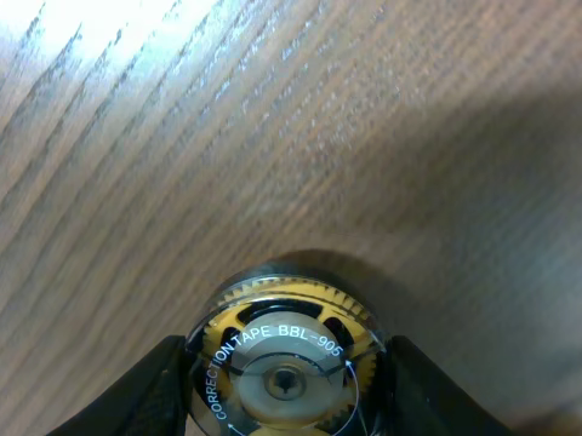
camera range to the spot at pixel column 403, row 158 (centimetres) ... 10.4
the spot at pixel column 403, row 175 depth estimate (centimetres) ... 10.6
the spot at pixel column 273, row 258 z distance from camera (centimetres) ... 11.5
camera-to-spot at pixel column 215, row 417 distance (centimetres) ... 8.1
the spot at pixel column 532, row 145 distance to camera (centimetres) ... 10.4
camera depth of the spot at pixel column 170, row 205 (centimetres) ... 10.8
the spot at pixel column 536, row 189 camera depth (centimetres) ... 10.8
